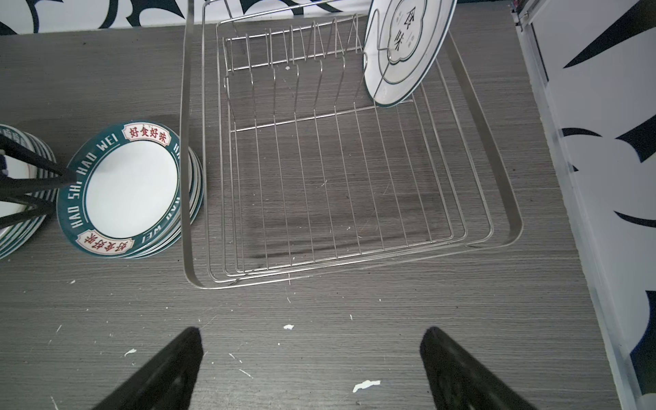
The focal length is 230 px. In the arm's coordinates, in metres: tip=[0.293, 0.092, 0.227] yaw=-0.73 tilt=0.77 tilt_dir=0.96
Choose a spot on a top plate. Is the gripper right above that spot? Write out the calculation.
Top plate: at (408, 24)
Where the gripper would land: (330, 300)
Error right in the picture ≈ 0.108 m
Error up in the picture ≈ 0.302 m
Picture right, in the arm's axes = (cos(yaw), sin(yaw)) = (cos(-0.73), sin(-0.73)) = (0.745, -0.667)
Picture up, in the arm's axes = (-sin(yaw), cos(yaw)) = (0.667, 0.745)
Move = error right · picture right + error up · picture up = 0.108 · (0.745, -0.667) + 0.302 · (0.667, 0.745) = (0.282, 0.153) m
Target = tip + move = (0.293, 0.092) + (0.282, 0.153) = (0.575, 0.245) m
Distance to move = √(0.282² + 0.153²) = 0.321 m
Lined up (within 0.02 m)? 0.321 ≥ 0.02, so no
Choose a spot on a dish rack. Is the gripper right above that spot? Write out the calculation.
Dish rack: at (344, 184)
Where the gripper would land: (330, 300)
Error right in the picture ≈ 0.025 m
Error up in the picture ≈ 0.151 m
Picture right, in the arm's axes = (cos(yaw), sin(yaw)) = (cos(-0.73), sin(-0.73)) = (0.745, -0.667)
Picture up, in the arm's axes = (-sin(yaw), cos(yaw)) = (0.667, 0.745)
Move = error right · picture right + error up · picture up = 0.025 · (0.745, -0.667) + 0.151 · (0.667, 0.745) = (0.119, 0.096) m
Target = tip + move = (0.293, 0.092) + (0.119, 0.096) = (0.412, 0.188) m
Distance to move = √(0.119² + 0.096²) = 0.153 m
Lined up (within 0.02 m)? 0.153 ≥ 0.02, so no
